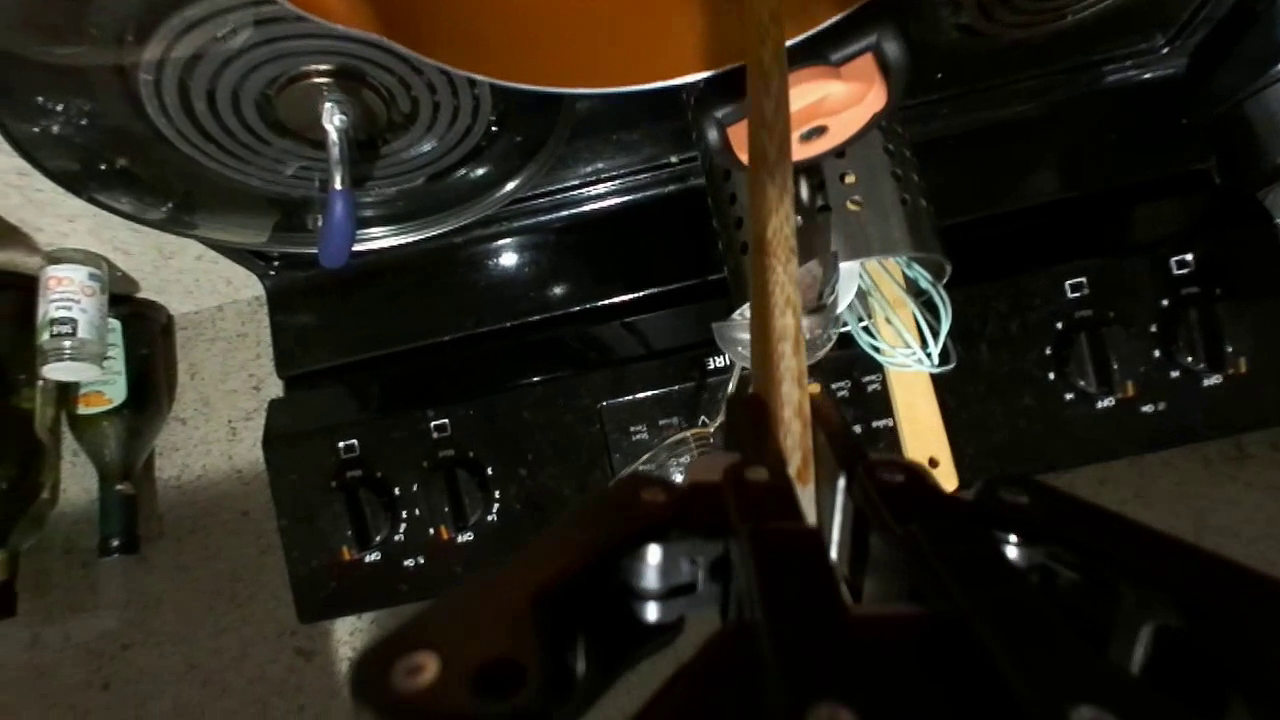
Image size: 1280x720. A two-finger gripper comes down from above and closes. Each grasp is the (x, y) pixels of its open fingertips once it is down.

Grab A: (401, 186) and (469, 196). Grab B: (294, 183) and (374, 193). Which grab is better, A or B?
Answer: B

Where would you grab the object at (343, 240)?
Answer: [[297, 179], [373, 185]]

